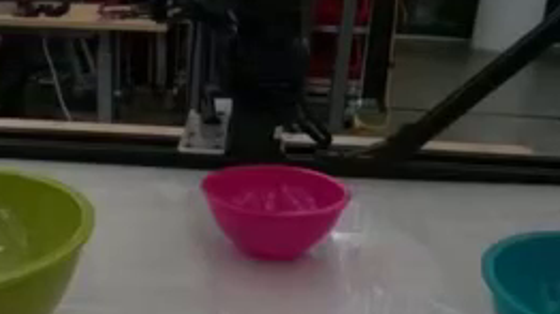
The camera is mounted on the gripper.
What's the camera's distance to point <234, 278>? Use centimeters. about 51.0 cm
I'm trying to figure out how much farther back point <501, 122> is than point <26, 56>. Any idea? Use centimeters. about 68.7 cm
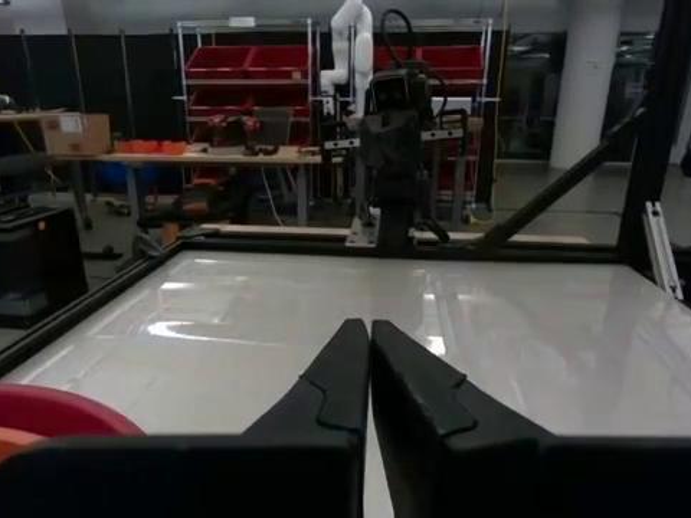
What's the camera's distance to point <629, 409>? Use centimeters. about 39.4 cm
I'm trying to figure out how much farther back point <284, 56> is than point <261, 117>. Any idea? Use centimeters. about 61.4 cm
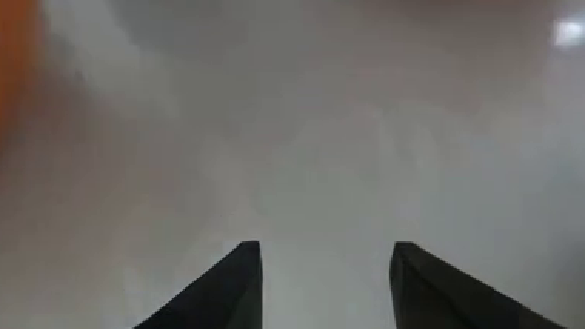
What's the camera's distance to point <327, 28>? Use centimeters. about 34.1 cm
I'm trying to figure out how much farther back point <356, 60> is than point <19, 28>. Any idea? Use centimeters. about 7.0 cm
